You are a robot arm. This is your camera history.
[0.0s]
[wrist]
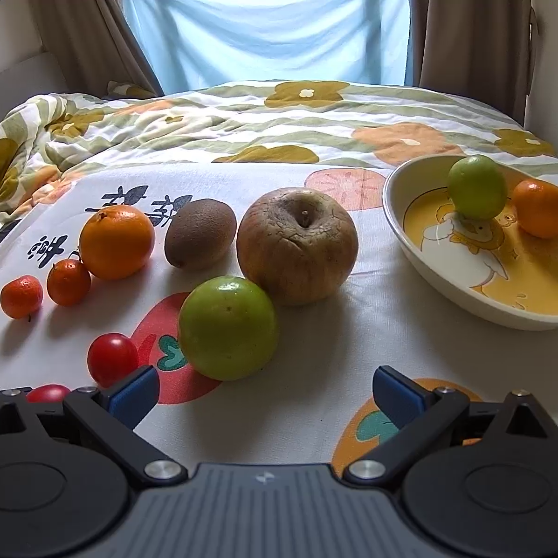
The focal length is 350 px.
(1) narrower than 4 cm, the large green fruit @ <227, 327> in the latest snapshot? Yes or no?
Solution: no
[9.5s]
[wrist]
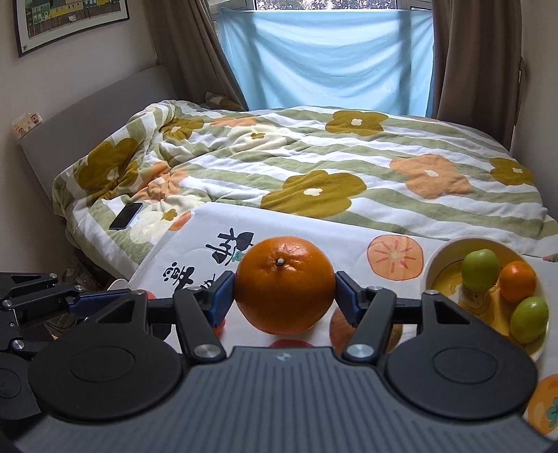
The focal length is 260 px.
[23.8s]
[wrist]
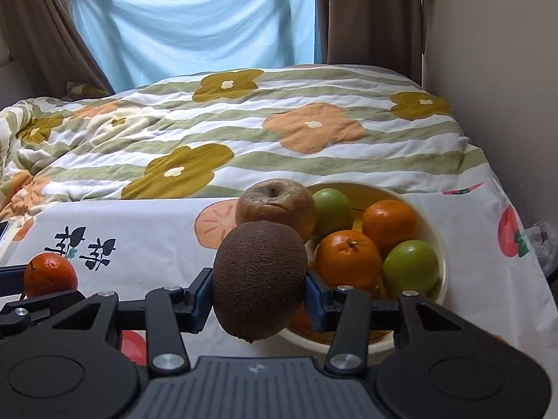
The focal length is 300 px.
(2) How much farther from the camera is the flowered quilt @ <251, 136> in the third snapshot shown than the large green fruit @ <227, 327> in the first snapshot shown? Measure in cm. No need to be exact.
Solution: 66
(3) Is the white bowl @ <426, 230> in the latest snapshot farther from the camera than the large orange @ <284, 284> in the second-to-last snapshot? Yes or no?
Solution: yes
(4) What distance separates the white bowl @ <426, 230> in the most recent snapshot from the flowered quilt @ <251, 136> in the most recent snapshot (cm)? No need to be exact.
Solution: 62
